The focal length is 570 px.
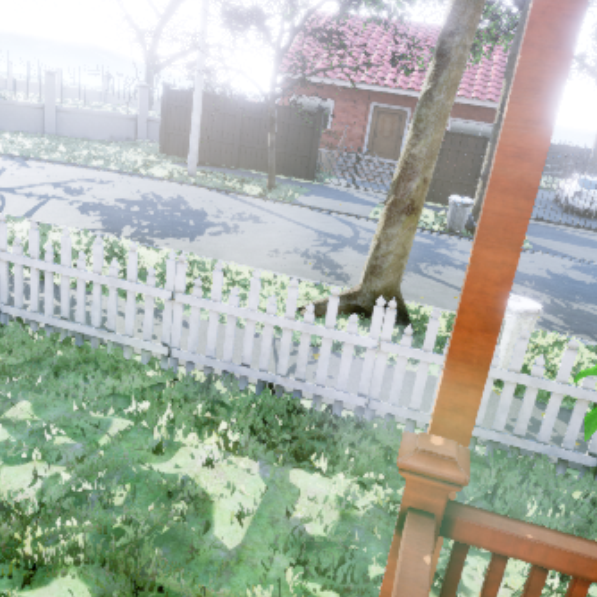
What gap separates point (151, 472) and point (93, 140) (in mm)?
22372

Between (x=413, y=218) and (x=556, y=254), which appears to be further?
(x=556, y=254)

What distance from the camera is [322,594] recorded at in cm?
327

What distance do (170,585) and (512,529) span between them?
2371 mm

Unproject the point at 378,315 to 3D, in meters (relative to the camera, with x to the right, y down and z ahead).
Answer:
(0.70, 0.14, 4.99)

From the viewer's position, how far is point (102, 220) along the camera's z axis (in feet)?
38.3

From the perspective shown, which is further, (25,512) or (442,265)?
(442,265)

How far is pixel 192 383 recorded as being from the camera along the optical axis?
17.2 feet

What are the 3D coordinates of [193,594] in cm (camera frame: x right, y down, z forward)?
(-56, 161, 314)

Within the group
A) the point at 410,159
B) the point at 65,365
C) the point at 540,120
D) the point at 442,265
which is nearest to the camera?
the point at 540,120

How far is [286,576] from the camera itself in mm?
3341

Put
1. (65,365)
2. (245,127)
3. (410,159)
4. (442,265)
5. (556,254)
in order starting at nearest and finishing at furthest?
1. (65,365)
2. (410,159)
3. (442,265)
4. (556,254)
5. (245,127)

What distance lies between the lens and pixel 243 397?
520 cm

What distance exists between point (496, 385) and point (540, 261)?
8.56m

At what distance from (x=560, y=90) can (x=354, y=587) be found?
2.85 m

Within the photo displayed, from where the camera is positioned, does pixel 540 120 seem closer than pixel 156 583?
Yes

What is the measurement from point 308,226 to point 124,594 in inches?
455

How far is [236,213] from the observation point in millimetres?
14200

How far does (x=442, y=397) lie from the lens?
224 cm

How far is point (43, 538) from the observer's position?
331 centimetres

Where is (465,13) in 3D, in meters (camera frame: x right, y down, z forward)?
(2.05, -3.49, 6.90)

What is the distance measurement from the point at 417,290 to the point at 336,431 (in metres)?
5.48

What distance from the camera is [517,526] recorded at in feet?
4.59
